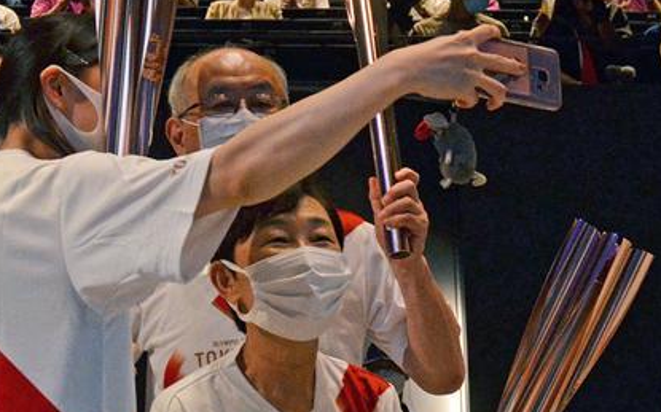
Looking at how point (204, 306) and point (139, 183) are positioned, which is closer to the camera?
point (139, 183)

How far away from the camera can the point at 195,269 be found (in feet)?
7.52

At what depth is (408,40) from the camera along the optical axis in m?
10.4

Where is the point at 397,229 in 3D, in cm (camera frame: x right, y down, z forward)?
(13, 5, 341)

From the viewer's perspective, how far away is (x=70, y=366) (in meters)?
2.34

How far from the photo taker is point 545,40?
11.1m

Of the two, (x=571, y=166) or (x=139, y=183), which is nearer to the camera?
(x=139, y=183)

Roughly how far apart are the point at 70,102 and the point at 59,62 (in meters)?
0.06

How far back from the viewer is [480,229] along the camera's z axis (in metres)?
11.2

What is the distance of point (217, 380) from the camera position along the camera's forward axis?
329 centimetres

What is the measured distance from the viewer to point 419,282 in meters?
3.60

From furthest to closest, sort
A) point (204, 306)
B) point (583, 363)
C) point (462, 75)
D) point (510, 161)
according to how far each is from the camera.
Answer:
point (510, 161) → point (204, 306) → point (583, 363) → point (462, 75)

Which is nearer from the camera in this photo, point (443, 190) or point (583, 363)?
point (583, 363)

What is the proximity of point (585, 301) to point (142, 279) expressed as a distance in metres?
1.11

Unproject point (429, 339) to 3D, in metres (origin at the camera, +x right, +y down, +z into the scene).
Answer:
(0.20, 0.28, 3.68)

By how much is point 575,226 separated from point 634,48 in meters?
8.42

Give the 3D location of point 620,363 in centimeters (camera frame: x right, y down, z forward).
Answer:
(179, 98, 1104)

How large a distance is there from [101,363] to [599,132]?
9.19m

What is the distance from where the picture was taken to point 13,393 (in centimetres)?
232

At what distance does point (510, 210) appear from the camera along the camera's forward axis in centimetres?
1121

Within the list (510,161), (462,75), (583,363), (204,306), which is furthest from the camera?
(510,161)

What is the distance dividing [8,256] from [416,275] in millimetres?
1360

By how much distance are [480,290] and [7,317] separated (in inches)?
349
